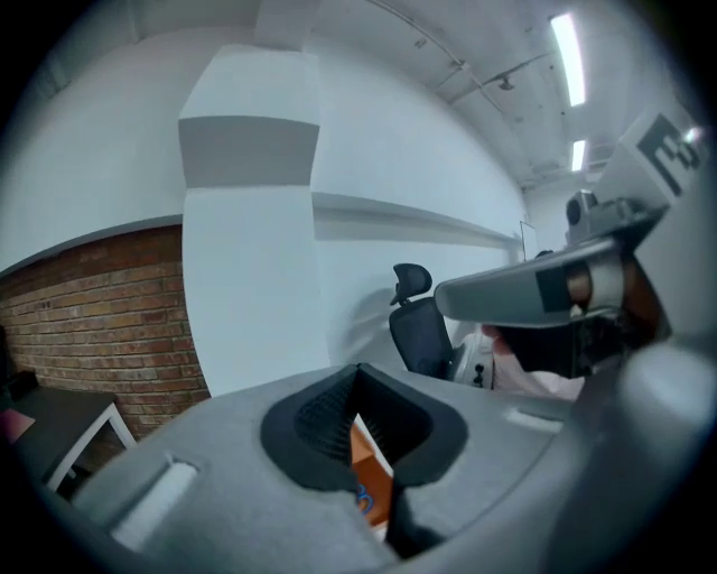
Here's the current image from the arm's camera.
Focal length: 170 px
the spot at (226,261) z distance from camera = 40 centimetres
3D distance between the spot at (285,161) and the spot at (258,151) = 9 centimetres
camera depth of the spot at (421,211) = 86 centimetres
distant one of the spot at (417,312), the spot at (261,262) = the spot at (417,312)
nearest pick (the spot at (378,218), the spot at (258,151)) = the spot at (258,151)
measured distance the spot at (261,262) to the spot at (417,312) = 64 centimetres
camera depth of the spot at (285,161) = 42 centimetres
